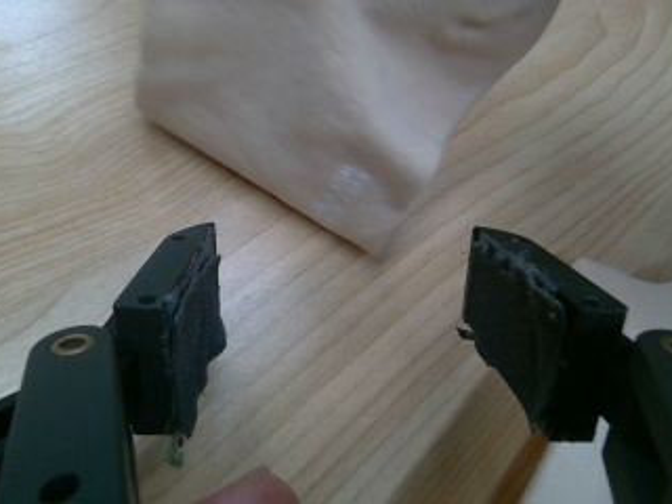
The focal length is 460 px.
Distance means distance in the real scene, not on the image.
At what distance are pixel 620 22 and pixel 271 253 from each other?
255mm

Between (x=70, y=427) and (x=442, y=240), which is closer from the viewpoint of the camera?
(x=70, y=427)

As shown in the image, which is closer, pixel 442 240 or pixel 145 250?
pixel 145 250

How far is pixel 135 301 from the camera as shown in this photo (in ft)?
0.21

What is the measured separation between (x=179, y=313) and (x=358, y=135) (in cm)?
7.6

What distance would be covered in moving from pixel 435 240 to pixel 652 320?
2.84 inches

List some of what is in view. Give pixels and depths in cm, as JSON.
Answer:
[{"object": "held sock", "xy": [326, 95], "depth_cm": 12.1}]

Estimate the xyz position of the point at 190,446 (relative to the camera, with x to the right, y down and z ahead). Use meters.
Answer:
(-0.033, 0.043, 0.099)

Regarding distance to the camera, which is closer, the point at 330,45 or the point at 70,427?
the point at 70,427

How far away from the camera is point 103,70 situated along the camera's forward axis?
0.14 metres

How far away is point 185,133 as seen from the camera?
132mm

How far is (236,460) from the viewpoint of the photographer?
101mm

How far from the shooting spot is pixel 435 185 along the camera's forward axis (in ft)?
0.53

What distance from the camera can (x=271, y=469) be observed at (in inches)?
4.04

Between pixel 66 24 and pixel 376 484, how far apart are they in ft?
0.54

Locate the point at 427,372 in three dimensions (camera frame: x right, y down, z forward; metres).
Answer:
(0.025, 0.033, 0.127)

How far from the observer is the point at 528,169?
0.18 m

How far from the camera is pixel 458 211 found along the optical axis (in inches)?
6.22
